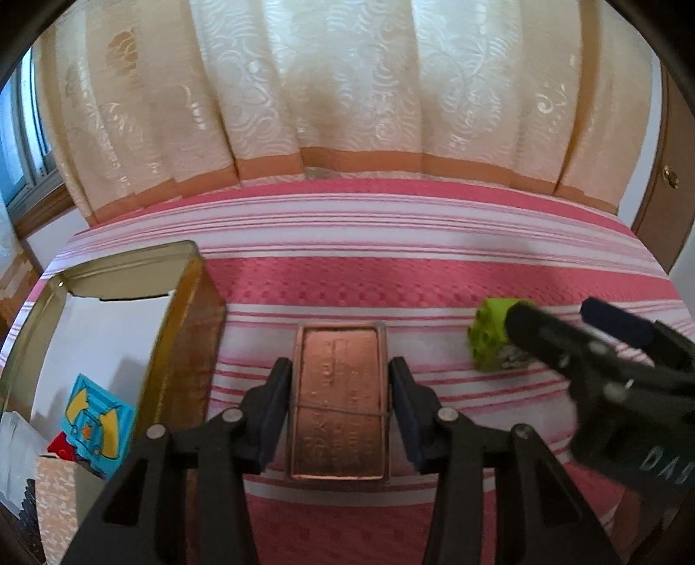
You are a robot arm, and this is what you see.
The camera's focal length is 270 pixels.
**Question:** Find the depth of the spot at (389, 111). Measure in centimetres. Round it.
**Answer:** Approximately 25 centimetres

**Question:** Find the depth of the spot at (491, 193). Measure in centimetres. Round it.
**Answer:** Approximately 30 centimetres

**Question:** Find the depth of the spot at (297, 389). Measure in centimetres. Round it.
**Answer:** Approximately 11 centimetres

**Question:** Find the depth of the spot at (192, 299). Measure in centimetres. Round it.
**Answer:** Approximately 12 centimetres

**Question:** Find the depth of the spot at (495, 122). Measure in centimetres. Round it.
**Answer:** Approximately 25 centimetres

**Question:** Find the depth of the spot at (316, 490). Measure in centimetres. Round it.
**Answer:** Approximately 10 centimetres

